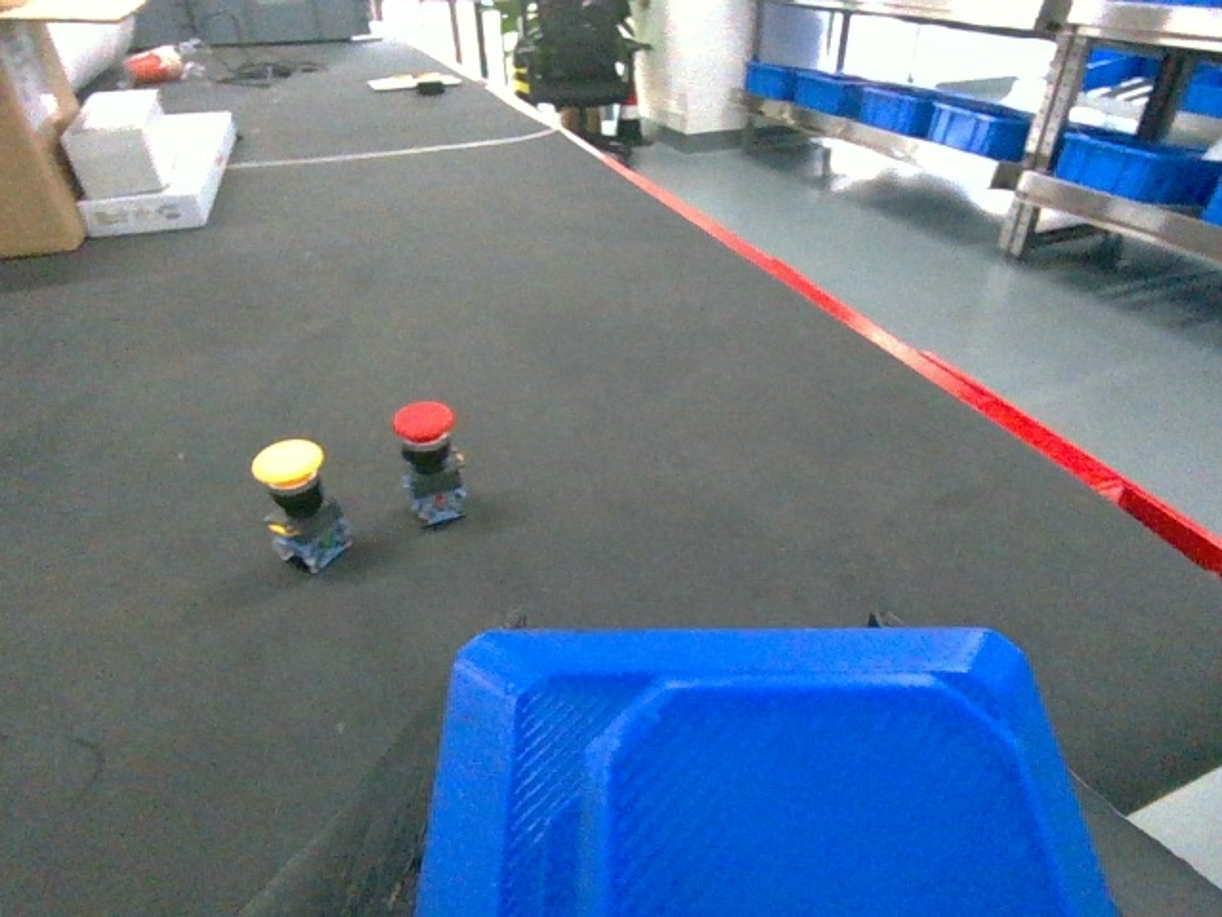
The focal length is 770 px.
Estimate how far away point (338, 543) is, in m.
0.49
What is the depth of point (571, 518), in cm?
52.7
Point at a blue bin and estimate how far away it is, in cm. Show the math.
Location: (863, 772)
Edges: (438, 772), (1066, 772)
Size in the image = 1066 − 438 = 628 px
Physical size ≈ 5.6 cm
Depth = focal length × physical size ÷ size in the image = 770 × 5.6 ÷ 628 = 6.9 cm
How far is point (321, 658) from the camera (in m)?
0.43
